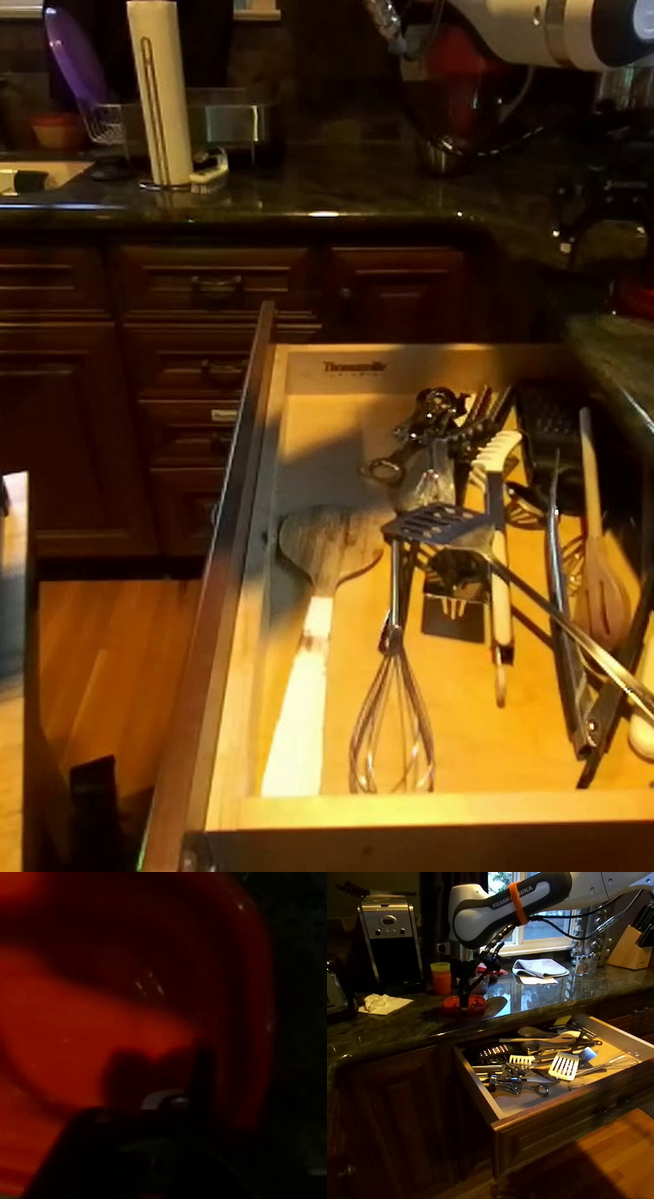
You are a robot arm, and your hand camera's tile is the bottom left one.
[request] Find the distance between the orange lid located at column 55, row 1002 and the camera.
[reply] Approx. 18.2 cm.
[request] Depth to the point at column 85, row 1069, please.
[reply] Approx. 19.4 cm.
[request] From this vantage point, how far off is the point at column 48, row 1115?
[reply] Approx. 20.7 cm.
